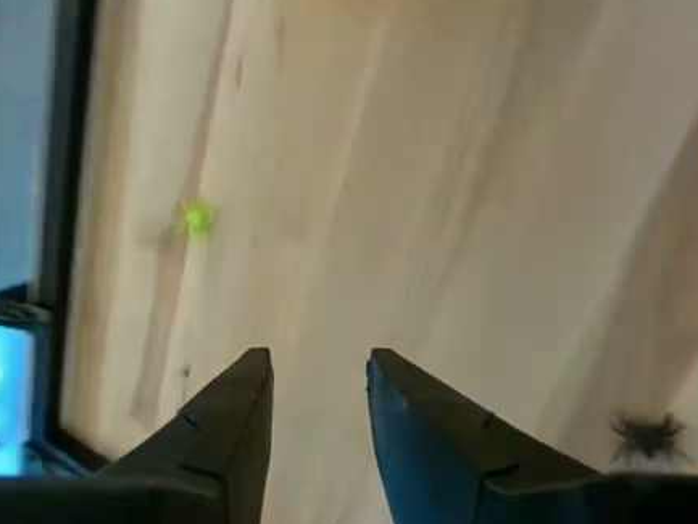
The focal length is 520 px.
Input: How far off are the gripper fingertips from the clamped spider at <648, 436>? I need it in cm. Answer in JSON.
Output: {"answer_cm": 21.1}
